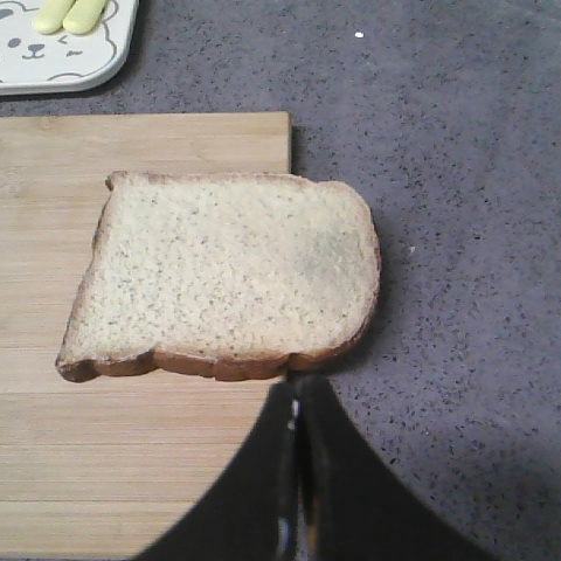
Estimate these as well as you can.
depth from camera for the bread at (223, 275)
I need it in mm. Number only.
267

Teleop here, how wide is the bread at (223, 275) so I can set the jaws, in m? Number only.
0.137

